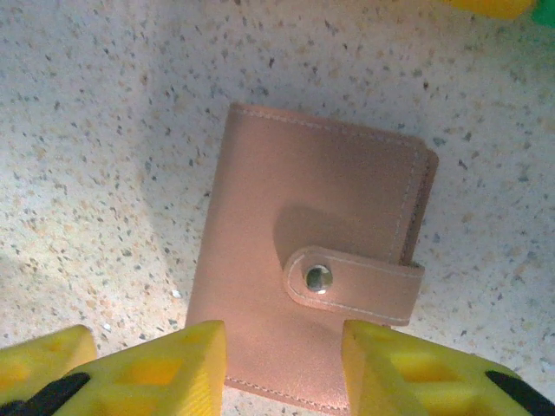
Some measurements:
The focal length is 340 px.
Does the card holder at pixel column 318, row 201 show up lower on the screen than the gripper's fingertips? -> no
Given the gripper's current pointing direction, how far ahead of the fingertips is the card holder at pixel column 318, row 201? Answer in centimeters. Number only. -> 3.7
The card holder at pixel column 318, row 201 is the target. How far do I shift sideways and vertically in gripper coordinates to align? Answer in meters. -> right by 0.012, up by 0.024
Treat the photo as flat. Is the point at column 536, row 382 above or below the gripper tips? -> below
